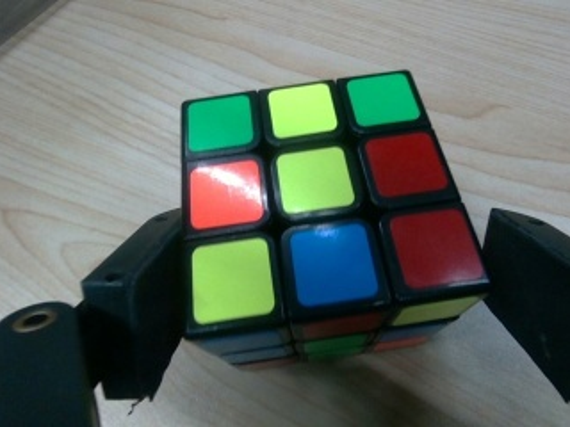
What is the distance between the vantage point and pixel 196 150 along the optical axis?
78mm

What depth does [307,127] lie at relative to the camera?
0.255 feet

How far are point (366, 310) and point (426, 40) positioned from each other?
157mm

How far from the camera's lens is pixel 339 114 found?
78 millimetres

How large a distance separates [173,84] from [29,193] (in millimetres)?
73

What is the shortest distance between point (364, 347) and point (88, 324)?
7.1 cm

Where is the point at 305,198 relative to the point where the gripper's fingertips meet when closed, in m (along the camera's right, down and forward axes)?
(-0.010, -0.009, -0.040)

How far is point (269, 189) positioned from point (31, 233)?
0.115 metres

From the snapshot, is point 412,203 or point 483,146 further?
point 483,146

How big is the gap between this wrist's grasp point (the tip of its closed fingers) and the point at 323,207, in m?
0.042

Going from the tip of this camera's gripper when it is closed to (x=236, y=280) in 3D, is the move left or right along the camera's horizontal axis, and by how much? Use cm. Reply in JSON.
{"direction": "left", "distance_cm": 2.2}

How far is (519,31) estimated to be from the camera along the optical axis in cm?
17.4

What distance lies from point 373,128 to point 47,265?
0.123 metres

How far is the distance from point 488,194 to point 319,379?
8.8cm

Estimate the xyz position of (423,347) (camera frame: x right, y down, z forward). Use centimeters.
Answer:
(4.2, 4.1, 11.5)

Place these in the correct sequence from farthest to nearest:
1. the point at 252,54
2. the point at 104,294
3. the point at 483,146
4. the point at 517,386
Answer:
the point at 252,54 > the point at 483,146 > the point at 517,386 > the point at 104,294

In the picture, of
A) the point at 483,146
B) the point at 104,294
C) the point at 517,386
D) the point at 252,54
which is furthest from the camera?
the point at 252,54

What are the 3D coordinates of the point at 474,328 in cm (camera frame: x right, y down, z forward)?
(5.9, 3.5, 11.7)

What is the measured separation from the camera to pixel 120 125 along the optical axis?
166mm

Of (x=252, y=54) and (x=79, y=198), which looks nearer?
(x=79, y=198)

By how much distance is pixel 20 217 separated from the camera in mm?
148

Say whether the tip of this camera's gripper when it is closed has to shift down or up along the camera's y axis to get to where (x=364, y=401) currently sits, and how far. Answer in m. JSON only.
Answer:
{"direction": "down", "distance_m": 0.048}

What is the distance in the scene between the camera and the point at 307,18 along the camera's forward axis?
0.189 meters

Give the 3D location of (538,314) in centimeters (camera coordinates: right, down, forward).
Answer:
(4.9, 1.9, 7.2)

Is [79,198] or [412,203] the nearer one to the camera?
[412,203]

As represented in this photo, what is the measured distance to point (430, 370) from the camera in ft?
0.368

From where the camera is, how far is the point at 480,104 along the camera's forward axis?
6.15 inches
